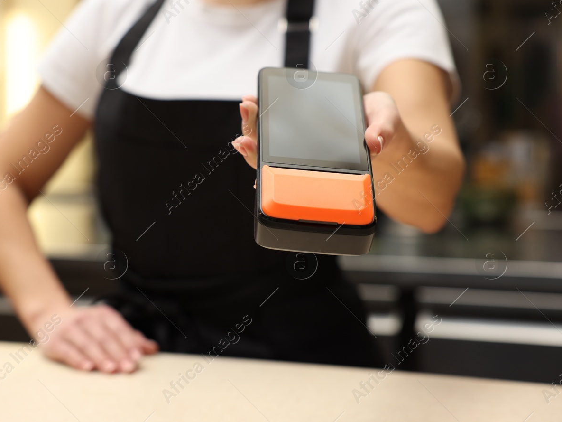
- Give the 3D distance separating the t-shirt sleeve seen at [80, 51] and the white t-shirt seen at [242, 32].
- About 0.194 metres.
